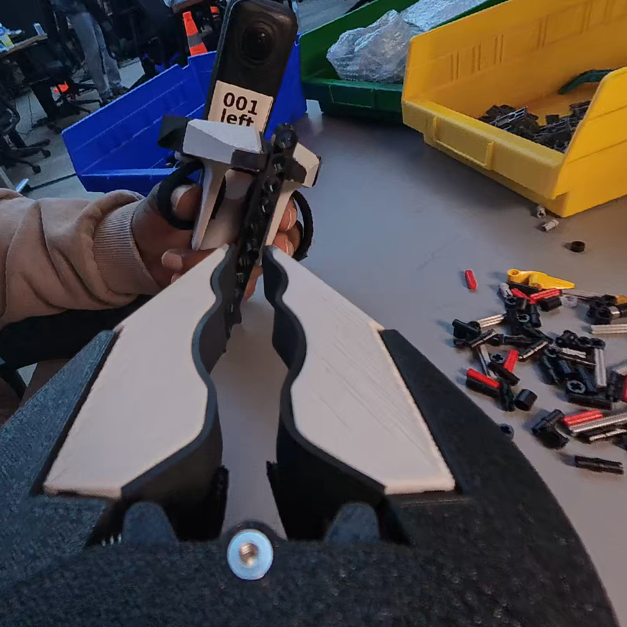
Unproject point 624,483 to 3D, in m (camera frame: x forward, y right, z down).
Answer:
(0.197, 0.125, 0.068)

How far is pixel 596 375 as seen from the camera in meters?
0.228

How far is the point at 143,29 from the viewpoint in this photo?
8.946 feet

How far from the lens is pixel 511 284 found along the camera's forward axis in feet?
0.922

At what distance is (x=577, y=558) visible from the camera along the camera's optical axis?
0.063m

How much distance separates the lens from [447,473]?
71 millimetres

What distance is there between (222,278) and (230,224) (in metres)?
0.113

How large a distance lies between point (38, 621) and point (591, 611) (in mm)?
66

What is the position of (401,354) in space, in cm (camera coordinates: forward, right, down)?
(9.3, 1.7, 0.8)

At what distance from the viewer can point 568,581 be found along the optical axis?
0.061 metres

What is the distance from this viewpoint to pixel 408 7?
0.608m

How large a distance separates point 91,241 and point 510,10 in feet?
1.437

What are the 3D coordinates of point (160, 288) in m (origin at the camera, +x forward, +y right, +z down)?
(0.280, -0.112, -0.020)

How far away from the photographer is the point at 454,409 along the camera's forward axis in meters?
0.082

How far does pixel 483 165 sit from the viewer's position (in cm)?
34.0
